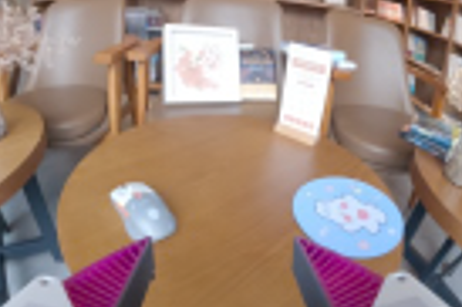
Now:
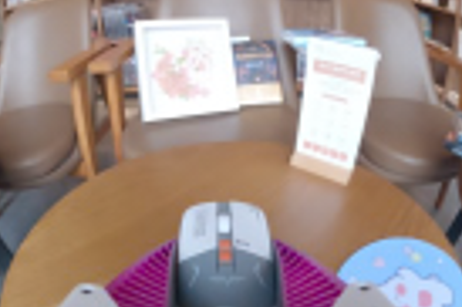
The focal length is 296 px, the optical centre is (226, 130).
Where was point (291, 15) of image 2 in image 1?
[294, 31]
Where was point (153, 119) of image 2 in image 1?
[172, 101]
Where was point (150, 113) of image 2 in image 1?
[170, 96]
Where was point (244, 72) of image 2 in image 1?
[247, 73]
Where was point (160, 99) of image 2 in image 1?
[179, 87]
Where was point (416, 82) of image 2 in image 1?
[394, 94]
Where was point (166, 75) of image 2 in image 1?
[186, 69]
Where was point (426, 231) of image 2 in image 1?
[369, 178]
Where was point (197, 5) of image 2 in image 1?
[213, 15]
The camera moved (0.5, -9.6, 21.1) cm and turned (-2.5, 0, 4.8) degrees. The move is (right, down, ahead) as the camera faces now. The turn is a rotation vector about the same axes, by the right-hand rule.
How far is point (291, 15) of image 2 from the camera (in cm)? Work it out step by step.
Same point in image 1: (294, 31)
Lens distortion: too large to triangulate
Depth ≈ 197.3 cm
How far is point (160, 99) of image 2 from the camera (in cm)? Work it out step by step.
Same point in image 1: (179, 87)
Lens distortion: small
With the camera's turn undone = (179, 87) rotated by (2.5, 0, -4.8) degrees = (175, 78)
Disparity in y = 78 − 99 = -21 px
Pixels from centre = 78 − 130 = -52 px
Depth = (focal length × move down − pixels from centre × move ahead) / disparity = (296 × (-9.6) − (-52) × 21.1) / (-21) = (-2841.6 − (-1097.2)) / (-21) = -1744.4 / (-21) = 83.1 cm
